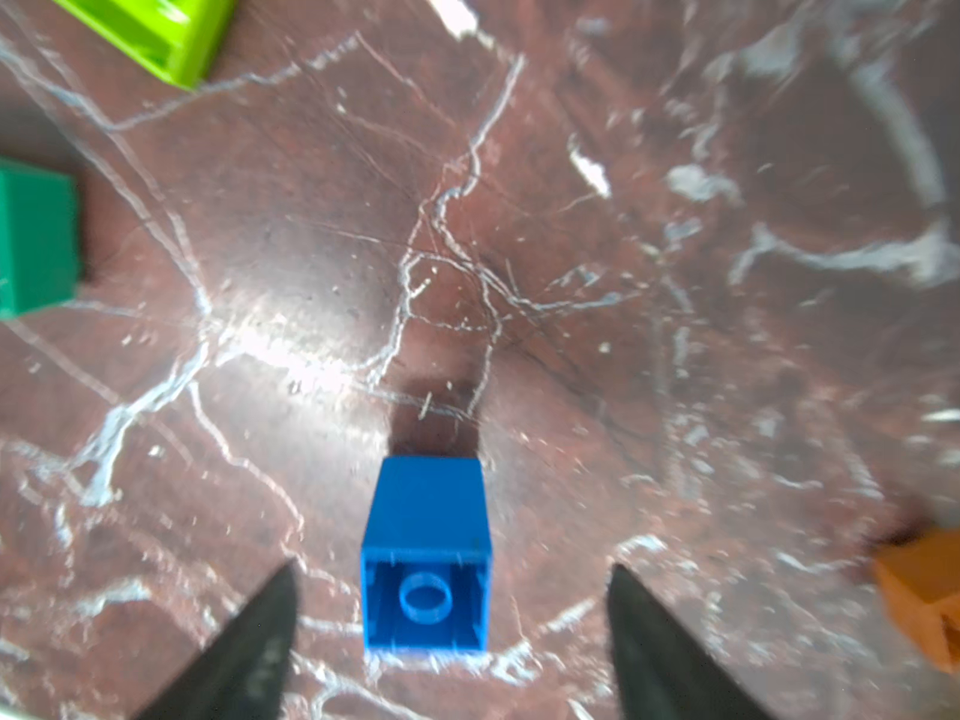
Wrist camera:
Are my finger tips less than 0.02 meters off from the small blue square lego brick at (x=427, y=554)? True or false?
true
